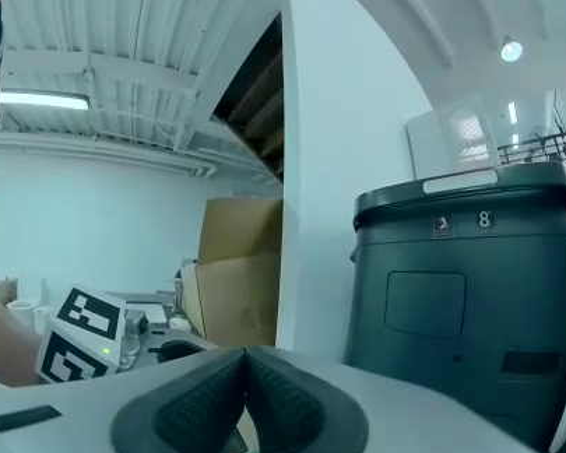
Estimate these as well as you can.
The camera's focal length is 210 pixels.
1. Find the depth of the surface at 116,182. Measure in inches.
approximately 94.2 in
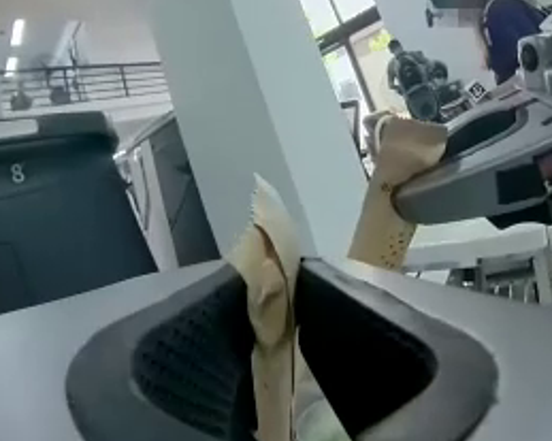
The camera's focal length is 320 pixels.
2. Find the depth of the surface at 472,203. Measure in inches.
approximately 6.3 in
